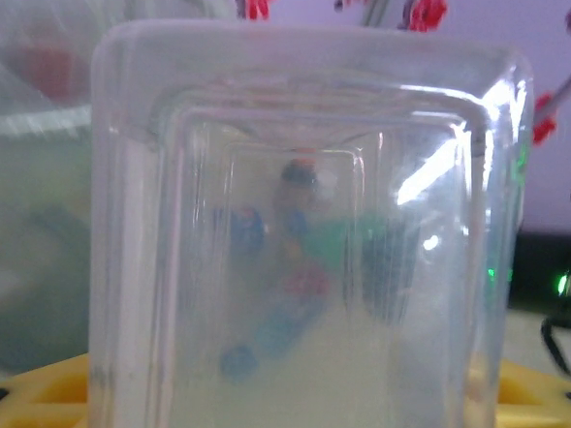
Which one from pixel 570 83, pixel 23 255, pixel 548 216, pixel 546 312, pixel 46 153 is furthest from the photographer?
pixel 548 216

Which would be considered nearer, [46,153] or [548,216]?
[46,153]

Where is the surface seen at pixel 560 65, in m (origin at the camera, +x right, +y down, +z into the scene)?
(0.414, -0.224, 0.574)

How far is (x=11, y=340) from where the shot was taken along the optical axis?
11.05 inches

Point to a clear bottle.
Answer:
(306, 249)

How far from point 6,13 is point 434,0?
26.09 inches

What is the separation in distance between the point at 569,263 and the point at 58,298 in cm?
31.5

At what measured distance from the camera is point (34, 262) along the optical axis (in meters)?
0.21

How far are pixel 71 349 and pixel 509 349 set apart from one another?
1.575 feet

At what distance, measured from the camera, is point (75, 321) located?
0.28 meters

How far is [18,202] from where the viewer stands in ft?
0.54

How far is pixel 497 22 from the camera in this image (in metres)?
0.62

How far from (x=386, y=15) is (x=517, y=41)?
25.8 cm

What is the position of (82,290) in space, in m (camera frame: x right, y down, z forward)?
(-0.136, 0.052, 0.252)

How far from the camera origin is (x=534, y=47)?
593 mm

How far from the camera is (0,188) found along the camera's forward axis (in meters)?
0.16

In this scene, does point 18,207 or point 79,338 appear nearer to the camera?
point 18,207

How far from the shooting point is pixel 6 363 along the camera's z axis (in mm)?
312
